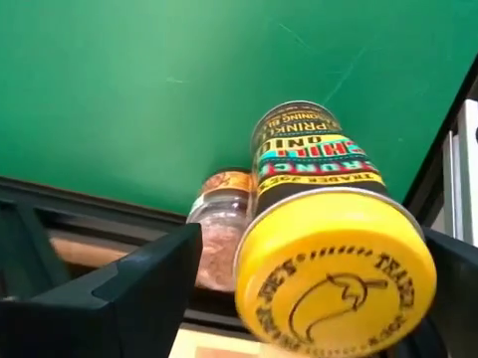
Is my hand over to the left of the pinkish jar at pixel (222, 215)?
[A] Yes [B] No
[B]
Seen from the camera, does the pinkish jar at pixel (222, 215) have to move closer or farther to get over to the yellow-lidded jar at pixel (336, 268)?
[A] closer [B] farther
[A]
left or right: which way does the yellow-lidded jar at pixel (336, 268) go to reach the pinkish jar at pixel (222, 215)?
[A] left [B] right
[A]
